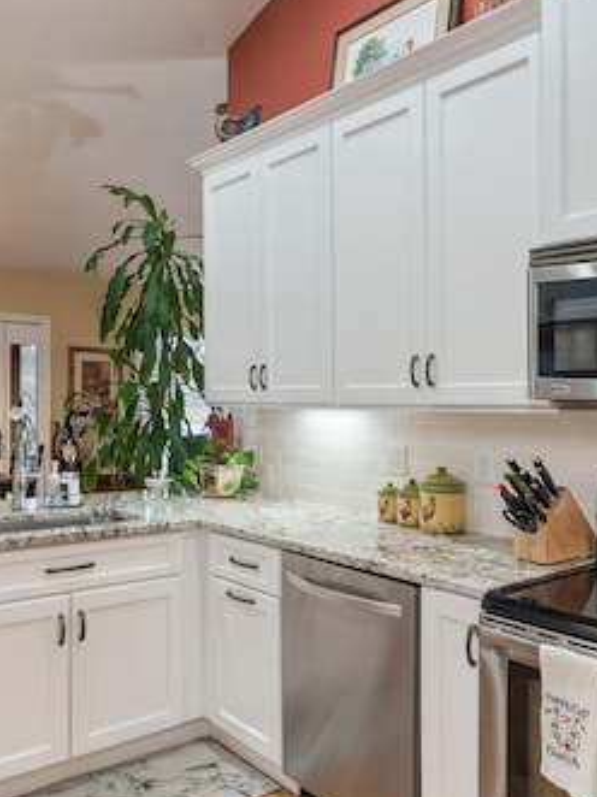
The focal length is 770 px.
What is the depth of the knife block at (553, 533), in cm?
212.7
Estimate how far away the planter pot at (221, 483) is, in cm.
345.7
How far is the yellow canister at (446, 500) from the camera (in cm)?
260.2
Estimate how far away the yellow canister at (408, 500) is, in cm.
271.7
